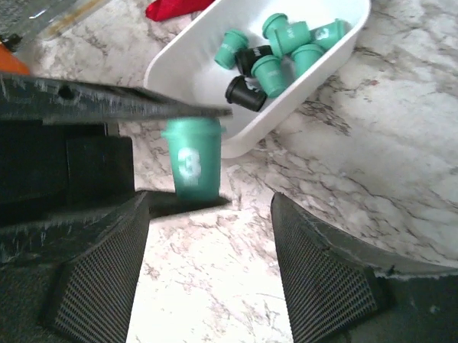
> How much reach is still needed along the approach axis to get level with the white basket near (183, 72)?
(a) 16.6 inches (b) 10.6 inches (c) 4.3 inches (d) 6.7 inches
b
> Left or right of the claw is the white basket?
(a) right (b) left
b
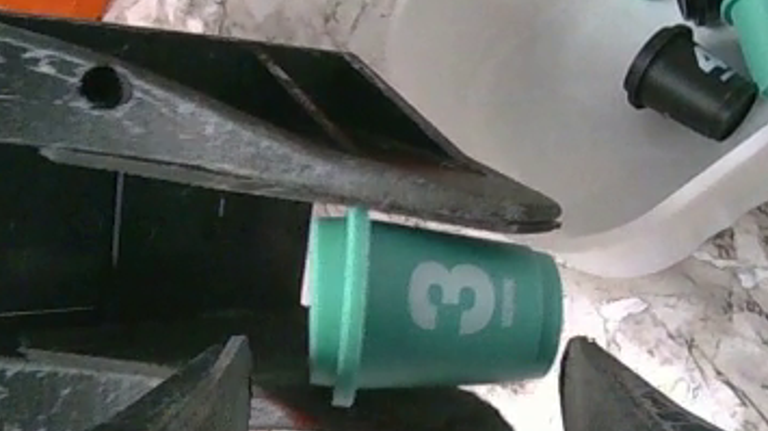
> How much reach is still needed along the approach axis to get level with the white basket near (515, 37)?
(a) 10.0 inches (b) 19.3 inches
a
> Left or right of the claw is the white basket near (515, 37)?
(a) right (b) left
a
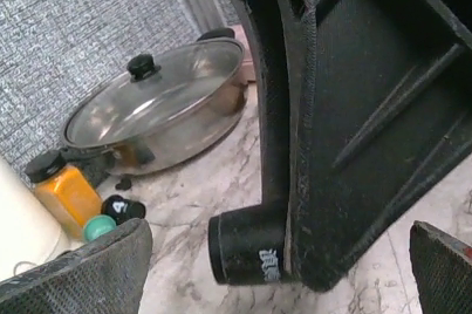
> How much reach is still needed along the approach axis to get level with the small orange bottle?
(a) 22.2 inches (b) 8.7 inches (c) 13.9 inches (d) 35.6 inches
b
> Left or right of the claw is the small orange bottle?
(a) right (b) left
b
